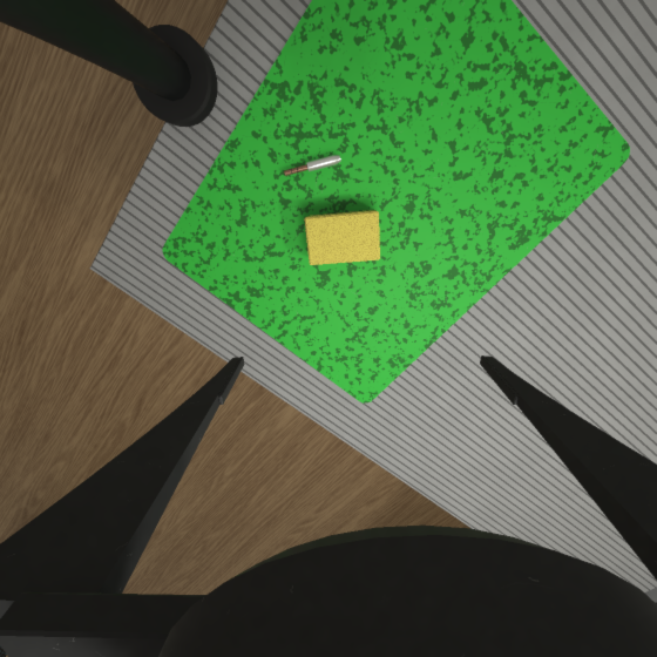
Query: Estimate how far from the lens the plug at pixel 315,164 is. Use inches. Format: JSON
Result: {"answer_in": 15.5}
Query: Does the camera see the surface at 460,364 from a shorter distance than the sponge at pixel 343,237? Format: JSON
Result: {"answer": false}
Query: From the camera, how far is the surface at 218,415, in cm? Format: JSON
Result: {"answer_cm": 156.1}
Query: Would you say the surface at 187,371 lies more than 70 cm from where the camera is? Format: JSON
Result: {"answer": true}
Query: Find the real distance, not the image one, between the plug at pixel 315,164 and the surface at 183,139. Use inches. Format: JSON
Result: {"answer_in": 6.5}
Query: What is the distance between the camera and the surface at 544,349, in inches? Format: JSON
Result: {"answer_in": 19.1}
